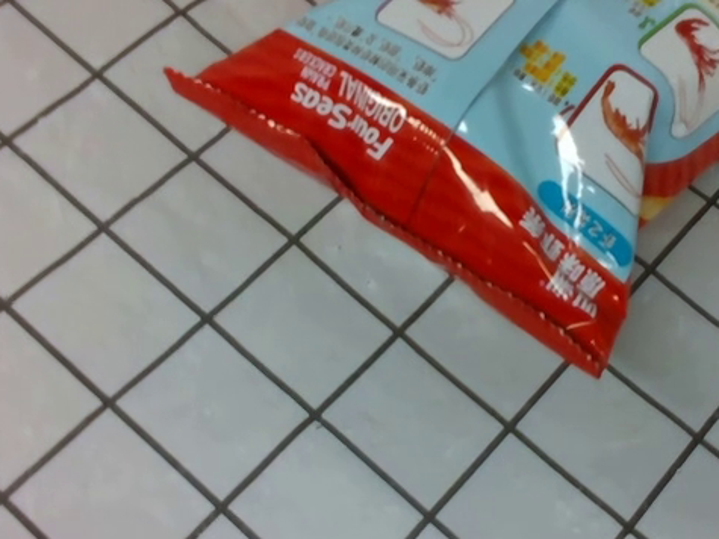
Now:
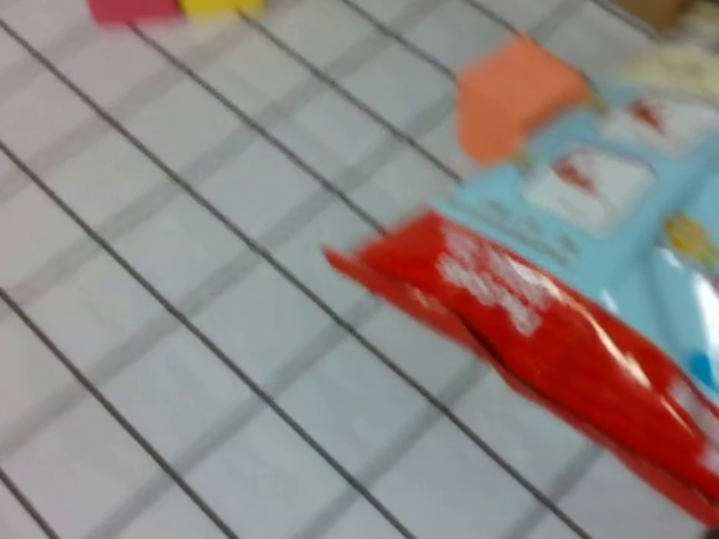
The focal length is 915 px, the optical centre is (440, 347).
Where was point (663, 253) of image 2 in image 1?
[519, 81]
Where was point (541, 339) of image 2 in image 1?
[393, 166]
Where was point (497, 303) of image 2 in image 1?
[349, 129]
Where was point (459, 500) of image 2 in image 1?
[310, 330]
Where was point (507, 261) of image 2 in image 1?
[361, 85]
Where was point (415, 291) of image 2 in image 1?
[263, 115]
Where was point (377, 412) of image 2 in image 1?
[224, 241]
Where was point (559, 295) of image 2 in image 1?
[412, 121]
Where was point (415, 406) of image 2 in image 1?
[264, 236]
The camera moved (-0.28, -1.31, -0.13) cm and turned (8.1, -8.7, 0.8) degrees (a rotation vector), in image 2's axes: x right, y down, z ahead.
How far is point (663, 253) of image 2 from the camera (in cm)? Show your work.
Match in image 1: (519, 81)
Lens distortion: small
Without the rotation = (519, 81) rotated by (-8.1, 8.7, -0.8) degrees = (655, 210)
Disparity in y = 210 - 253 = -43 px
Pixels from centre = 210 - 347 = -137 px
Depth = (focal length * move down - pixels from centre * move ahead) / disparity = (915 * (-1.31) - (-137) * (-0.13)) / (-43) = (-1198.65 - 17.81) / (-43) = -1216.46 / (-43) = 28.3 cm
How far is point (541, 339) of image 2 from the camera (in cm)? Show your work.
Match in image 1: (393, 166)
Lens distortion: small
Without the rotation = (393, 166) rotated by (-8.1, 8.7, -0.8) degrees = (531, 297)
Disparity in y = 297 - 339 = -42 px
Pixels from centre = 297 - 347 = -50 px
Depth = (focal length * move down - pixels from centre * move ahead) / disparity = (915 * (-1.31) - (-50) * (-0.13)) / (-42) = (-1198.65 - 6.5) / (-42) = -1205.15 / (-42) = 28.7 cm
